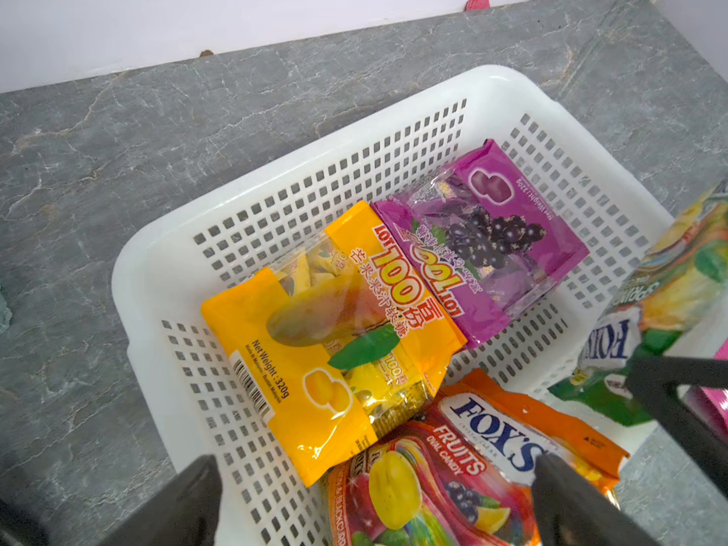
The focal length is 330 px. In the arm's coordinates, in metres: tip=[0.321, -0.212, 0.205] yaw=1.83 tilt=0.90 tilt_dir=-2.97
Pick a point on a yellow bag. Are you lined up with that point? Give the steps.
Yellow bag: at (315, 351)
Going straight down, the gripper lands at: (349, 456)
Gap right in the picture ≈ -0.026 m
Gap up in the picture ≈ 0.060 m
Picture right, in the arm's axes = (cos(yaw), sin(yaw)) = (cos(1.83), sin(1.83)) = (-0.256, 0.967)
Picture up, in the arm's axes = (-sin(yaw), cos(yaw)) = (-0.967, -0.256)
Move = gap right × picture right + gap up × picture up = -0.026 × (-0.256, 0.967) + 0.060 × (-0.967, -0.256) = (-0.051, -0.041) m
New position = tip + move = (0.321, -0.212) + (-0.051, -0.041) = (0.270, -0.253) m
Distance to move = √((-0.051)² + (-0.041)²) = 0.065 m
Lined up (within 0.02 m)? 0.065 ≥ 0.02, so no
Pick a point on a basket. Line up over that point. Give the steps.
Basket: at (305, 160)
Going straight down, the gripper lands at: (349, 456)
Gap right in the picture ≈ -0.038 m
Gap up in the picture ≈ 0.179 m
Picture right, in the arm's axes = (cos(yaw), sin(yaw)) = (cos(1.83), sin(1.83)) = (-0.256, 0.967)
Picture up, in the arm's axes = (-sin(yaw), cos(yaw)) = (-0.967, -0.256)
Move = gap right × picture right + gap up × picture up = -0.038 × (-0.256, 0.967) + 0.179 × (-0.967, -0.256) = (-0.163, -0.083) m
New position = tip + move = (0.321, -0.212) + (-0.163, -0.083) = (0.158, -0.295) m
Distance to move = √((-0.163)² + (-0.083)²) = 0.183 m
Lined up before moving (within 0.02 m)? 0.183 ≥ 0.02, so no
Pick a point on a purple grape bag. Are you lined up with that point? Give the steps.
Purple grape bag: at (485, 237)
Going straight down, the gripper lands at: (349, 456)
Gap right in the picture ≈ 0.106 m
Gap up in the picture ≈ 0.151 m
Picture right, in the arm's axes = (cos(yaw), sin(yaw)) = (cos(1.83), sin(1.83)) = (-0.256, 0.967)
Picture up, in the arm's axes = (-sin(yaw), cos(yaw)) = (-0.967, -0.256)
Move = gap right × picture right + gap up × picture up = 0.106 × (-0.256, 0.967) + 0.151 × (-0.967, -0.256) = (-0.173, 0.064) m
New position = tip + move = (0.321, -0.212) + (-0.173, 0.064) = (0.148, -0.148) m
Distance to move = √((-0.173)² + 0.064²) = 0.184 m
Lined up (within 0.02 m)? 0.184 ≥ 0.02, so no
